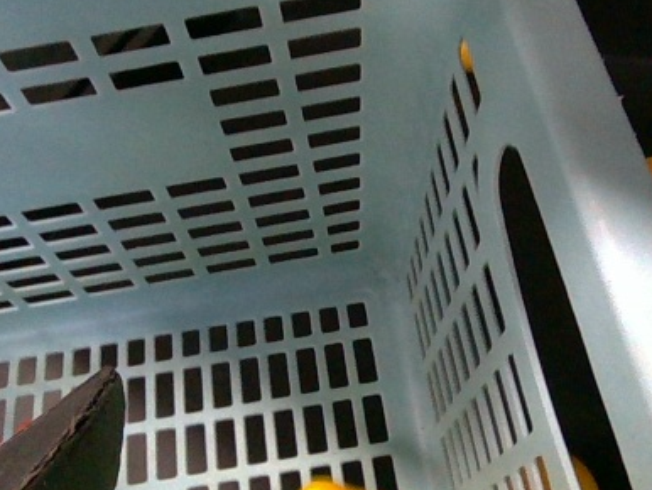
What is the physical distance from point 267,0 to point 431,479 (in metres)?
0.21

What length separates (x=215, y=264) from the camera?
0.33m

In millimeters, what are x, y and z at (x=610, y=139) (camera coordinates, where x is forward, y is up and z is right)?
(144, 23, 62)

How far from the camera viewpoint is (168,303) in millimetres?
339

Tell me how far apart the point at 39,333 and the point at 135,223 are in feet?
0.32

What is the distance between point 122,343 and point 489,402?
0.19 m

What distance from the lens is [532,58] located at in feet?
0.51

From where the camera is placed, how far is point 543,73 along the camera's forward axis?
15.4 centimetres

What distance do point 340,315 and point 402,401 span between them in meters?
0.05

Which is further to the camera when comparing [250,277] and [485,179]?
[250,277]

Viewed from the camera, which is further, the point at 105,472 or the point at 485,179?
the point at 485,179

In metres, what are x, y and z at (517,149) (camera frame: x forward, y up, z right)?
(0.168, 0.024, 0.048)

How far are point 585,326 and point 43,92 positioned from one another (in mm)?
185

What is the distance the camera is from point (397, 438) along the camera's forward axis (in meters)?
0.31

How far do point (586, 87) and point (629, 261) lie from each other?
0.04 m

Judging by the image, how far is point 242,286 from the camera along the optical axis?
0.34 metres

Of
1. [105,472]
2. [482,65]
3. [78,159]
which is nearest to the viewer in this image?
[105,472]

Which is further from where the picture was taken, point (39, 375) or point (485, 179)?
point (39, 375)

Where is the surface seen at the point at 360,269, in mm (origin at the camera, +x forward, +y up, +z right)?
(339, -12, 18)

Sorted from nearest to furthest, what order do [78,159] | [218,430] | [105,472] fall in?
[105,472]
[78,159]
[218,430]

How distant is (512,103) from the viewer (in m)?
0.17

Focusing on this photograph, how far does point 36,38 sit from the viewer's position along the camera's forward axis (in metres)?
0.20

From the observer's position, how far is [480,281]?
0.21 metres
